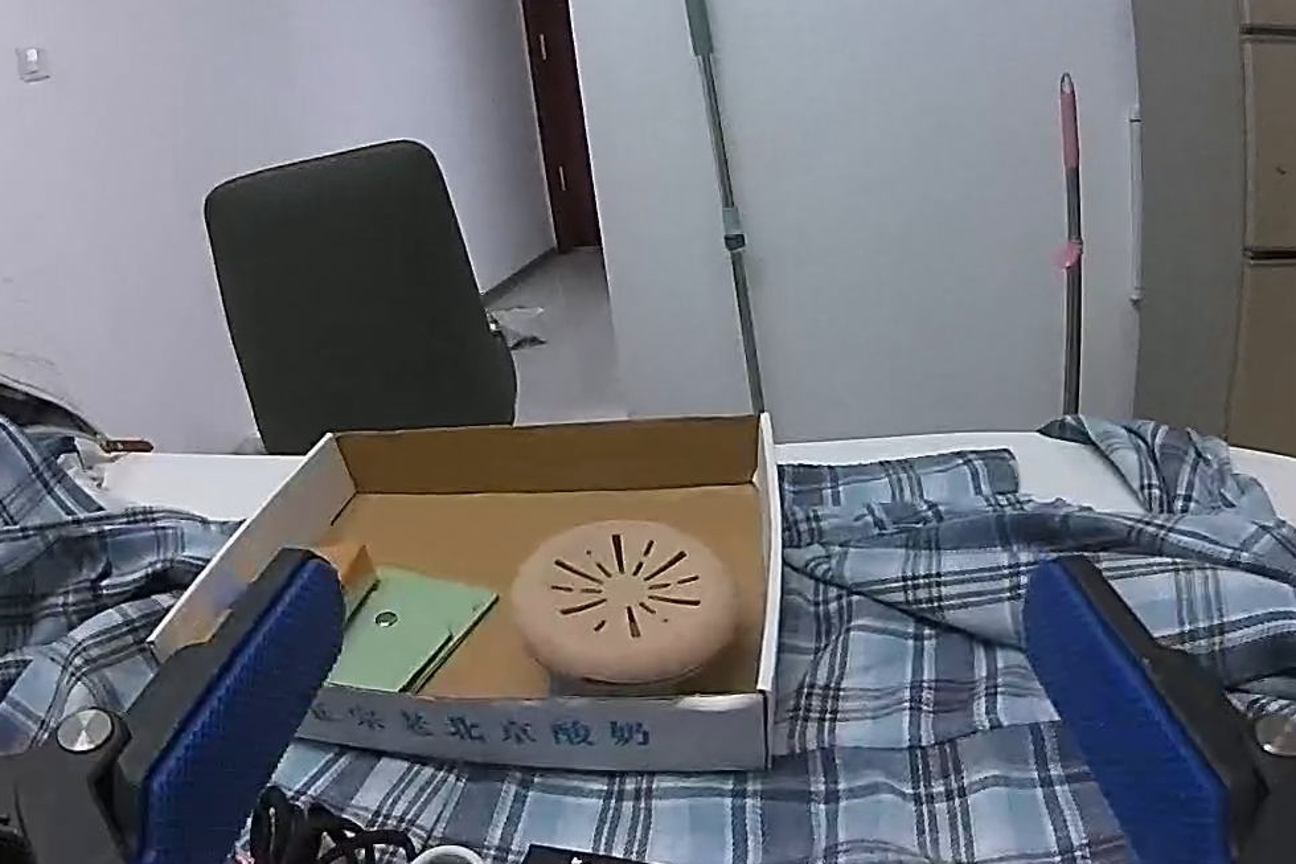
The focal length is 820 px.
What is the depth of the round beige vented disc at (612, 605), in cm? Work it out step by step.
Real size: about 7.9 cm
Edge pixels: (511, 605), (739, 605)
Apparent size = 739 - 511 = 228 px
Depth = focal length * real size / apparent size = 820 * 7.9 / 228 = 28.4 cm
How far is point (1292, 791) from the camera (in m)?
0.05
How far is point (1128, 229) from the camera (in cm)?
122.0
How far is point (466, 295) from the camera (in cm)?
119.6
